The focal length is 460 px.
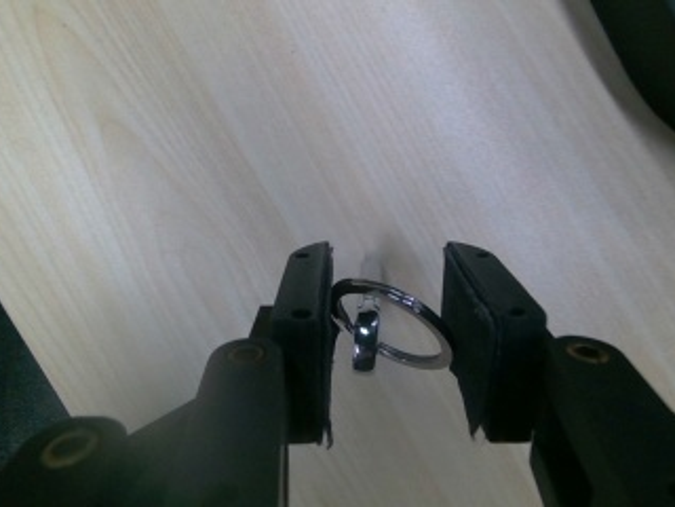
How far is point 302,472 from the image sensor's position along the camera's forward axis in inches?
6.49

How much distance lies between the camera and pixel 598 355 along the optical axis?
0.226ft

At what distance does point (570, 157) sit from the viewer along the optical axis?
5.60 inches

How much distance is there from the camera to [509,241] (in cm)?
14.7

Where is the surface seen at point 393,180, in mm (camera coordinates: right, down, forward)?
(18, -24, 149)

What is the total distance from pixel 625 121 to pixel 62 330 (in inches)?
8.04

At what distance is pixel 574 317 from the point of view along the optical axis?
148 millimetres

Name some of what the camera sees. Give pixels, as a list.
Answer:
- metal key ring (393, 336)

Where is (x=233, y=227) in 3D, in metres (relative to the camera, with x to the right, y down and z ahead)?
(-0.035, -0.009, 0.157)

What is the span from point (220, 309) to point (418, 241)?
0.072 m

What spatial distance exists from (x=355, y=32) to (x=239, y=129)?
1.92 inches

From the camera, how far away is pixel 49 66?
15.8 cm

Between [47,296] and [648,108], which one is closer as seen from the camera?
[648,108]

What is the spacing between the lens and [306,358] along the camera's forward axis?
74 millimetres

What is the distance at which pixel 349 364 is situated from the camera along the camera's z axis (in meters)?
0.159

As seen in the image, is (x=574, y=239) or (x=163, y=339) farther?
(x=163, y=339)

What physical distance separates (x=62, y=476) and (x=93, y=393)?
13.5cm
